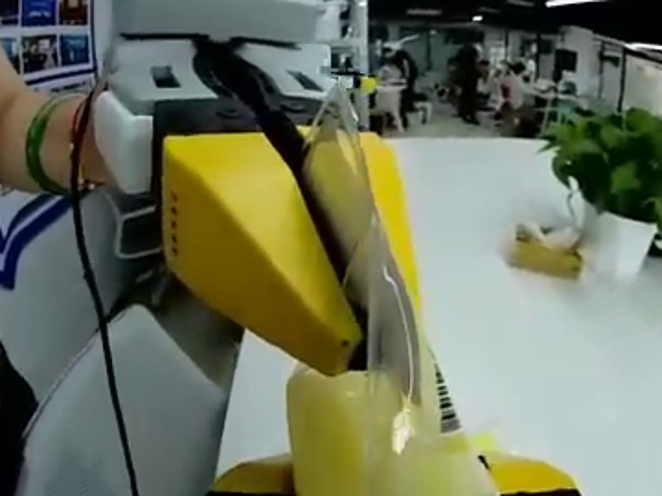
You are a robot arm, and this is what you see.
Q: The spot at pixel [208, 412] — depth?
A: 42 cm
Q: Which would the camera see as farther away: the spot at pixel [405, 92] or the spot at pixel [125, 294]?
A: the spot at pixel [405, 92]
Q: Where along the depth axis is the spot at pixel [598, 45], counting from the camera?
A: 427 cm
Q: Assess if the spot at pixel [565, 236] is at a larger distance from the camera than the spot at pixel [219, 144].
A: yes
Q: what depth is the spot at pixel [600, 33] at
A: 414 cm
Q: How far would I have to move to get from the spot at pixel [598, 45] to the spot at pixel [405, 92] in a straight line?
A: 316 cm
